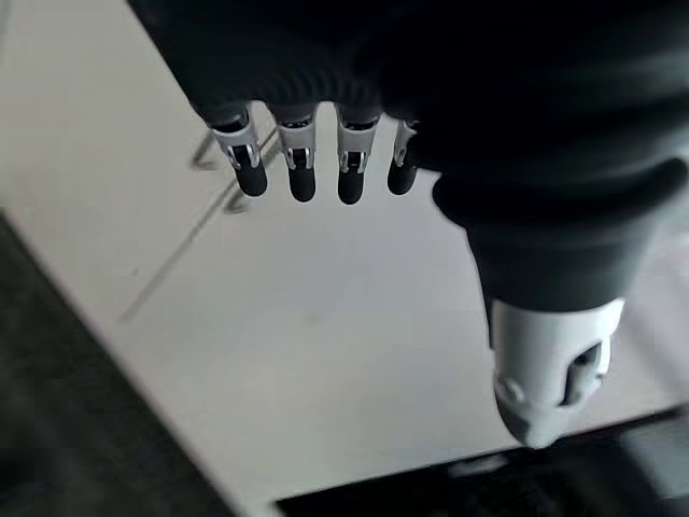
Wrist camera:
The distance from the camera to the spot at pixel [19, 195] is 56.3 cm.
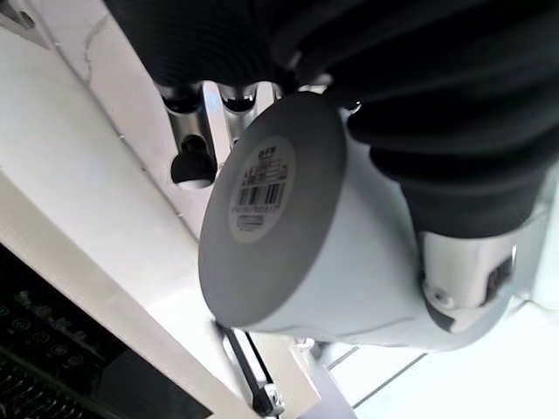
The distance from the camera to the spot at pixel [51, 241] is 20.4 cm.
